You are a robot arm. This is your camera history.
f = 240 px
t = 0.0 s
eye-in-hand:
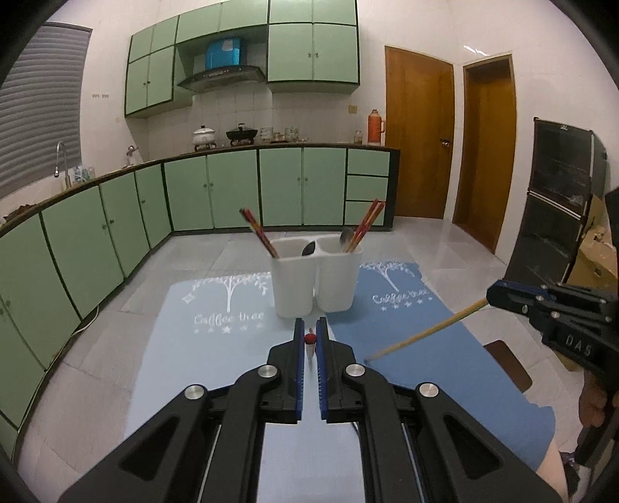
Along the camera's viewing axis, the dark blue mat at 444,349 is 0.33m out.
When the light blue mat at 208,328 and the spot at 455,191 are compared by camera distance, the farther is the spot at 455,191.
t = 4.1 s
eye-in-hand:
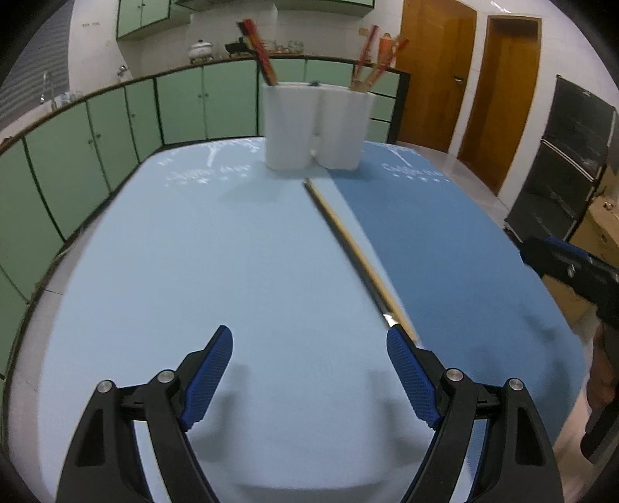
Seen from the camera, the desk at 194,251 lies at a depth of 0.20m.
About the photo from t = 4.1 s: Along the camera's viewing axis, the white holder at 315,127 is 0.28m out.
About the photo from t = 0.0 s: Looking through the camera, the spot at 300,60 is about 1.45m away.
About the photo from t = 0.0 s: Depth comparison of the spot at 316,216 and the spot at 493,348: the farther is the spot at 316,216.
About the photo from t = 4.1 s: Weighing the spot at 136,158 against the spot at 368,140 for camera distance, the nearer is the spot at 136,158.
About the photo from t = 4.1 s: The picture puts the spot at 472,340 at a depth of 0.15m.
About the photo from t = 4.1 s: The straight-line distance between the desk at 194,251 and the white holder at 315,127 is 0.22m.
